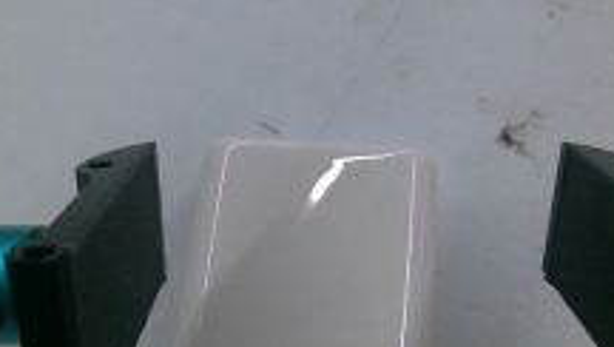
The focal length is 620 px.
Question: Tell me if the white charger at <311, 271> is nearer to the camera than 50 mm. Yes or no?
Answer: No.

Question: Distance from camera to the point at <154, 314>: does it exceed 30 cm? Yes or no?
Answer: No.

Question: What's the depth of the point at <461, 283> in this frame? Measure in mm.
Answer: 138

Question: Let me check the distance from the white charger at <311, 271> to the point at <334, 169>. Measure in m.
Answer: 0.020

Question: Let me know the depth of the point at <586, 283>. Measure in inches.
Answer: 3.8

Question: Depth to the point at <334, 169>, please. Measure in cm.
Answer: 11.8

